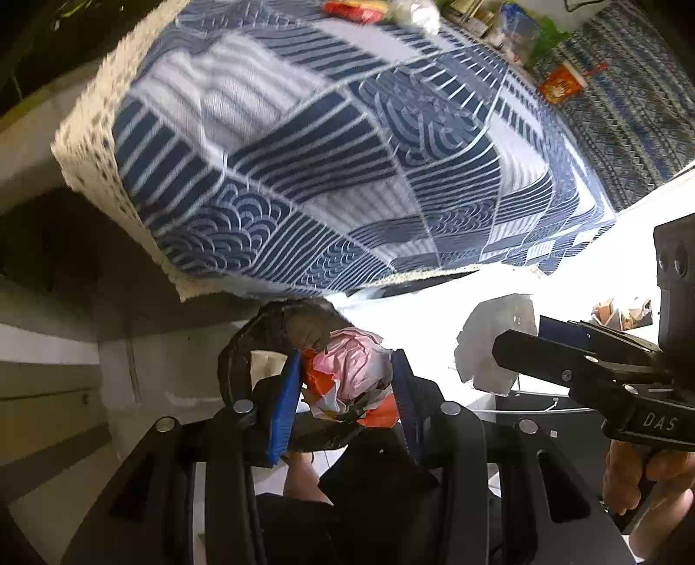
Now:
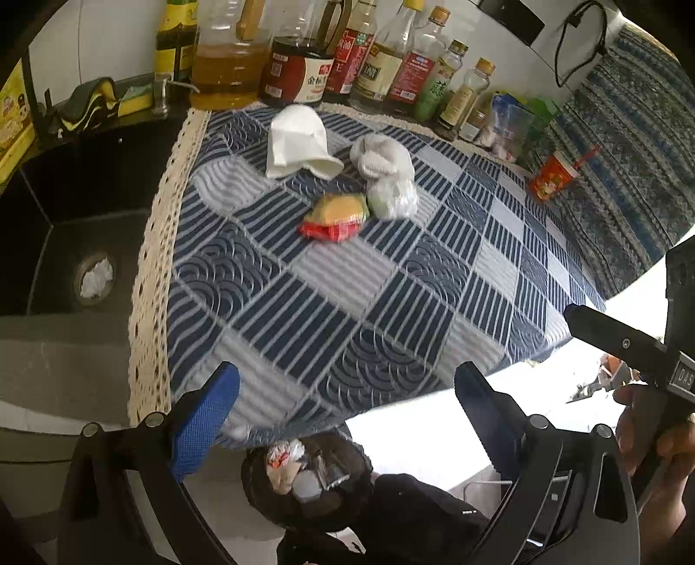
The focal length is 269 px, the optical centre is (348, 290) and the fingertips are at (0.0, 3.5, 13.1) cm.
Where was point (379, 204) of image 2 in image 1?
[402, 10]
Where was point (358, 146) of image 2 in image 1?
out of view
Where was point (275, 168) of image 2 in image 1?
out of view
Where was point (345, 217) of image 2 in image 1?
[369, 5]
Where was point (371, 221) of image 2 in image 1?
[392, 27]
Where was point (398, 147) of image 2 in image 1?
out of view
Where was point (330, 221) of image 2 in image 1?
[354, 2]
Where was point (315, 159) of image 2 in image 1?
out of view
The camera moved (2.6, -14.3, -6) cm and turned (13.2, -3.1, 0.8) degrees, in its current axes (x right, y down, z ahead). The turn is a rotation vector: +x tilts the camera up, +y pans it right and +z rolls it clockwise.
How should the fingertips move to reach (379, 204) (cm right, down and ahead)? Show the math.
Same point in image 1: (402, 10)
Lens distortion: too large to triangulate
Estimated depth ≈ 25.9 cm
Right of the camera ≈ 3.1 cm
Down from the camera ≈ -8.7 cm
Offset = (right, down, depth) - fingertips = (3.1, -8.7, 25.9) - (0.0, 3.5, 13.1) = (3.1, -12.2, 12.8) cm
If I closed now, would that point be between the fingertips? no
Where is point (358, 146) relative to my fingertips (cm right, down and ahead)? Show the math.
Same point in image 1: out of view, so can't triangulate
Estimated depth ≈ 29.5 cm
Right of the camera ≈ 1.2 cm
Down from the camera ≈ -17.6 cm
Offset = (right, down, depth) - fingertips = (1.2, -17.6, 29.5) - (0.0, 3.5, 13.1) = (1.2, -21.1, 16.4) cm
If I closed now, would that point be between the fingertips? no
